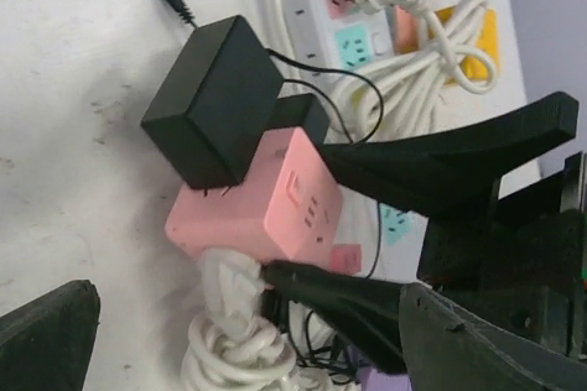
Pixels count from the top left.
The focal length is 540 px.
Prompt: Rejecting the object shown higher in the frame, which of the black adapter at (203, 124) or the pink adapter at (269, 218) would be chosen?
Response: The pink adapter.

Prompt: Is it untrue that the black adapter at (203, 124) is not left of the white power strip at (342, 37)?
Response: Yes.

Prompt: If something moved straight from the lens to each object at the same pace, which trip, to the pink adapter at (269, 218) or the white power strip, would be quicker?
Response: The pink adapter.

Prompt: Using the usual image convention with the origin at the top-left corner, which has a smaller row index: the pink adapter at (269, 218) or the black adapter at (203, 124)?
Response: The black adapter.

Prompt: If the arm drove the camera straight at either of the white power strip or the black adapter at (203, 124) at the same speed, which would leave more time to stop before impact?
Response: The white power strip.

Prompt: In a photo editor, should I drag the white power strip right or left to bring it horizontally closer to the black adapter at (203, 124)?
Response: Left.

